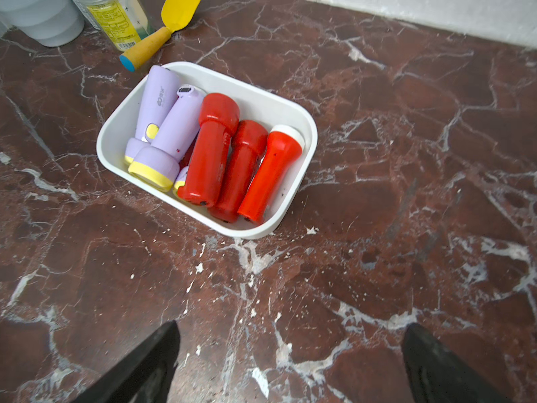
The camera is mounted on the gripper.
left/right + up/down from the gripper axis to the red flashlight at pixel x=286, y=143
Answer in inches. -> It's 0.2in left and 0.9in up.
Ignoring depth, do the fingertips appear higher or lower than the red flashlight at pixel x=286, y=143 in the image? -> The fingertips are lower in the image.
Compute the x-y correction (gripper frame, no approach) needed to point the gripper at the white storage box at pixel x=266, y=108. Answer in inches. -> It's 1.2in left and 2.3in up.
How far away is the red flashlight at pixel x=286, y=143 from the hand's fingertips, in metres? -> roughly 0.216m
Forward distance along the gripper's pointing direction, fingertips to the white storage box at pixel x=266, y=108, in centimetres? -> 25.3cm in the pointing direction.
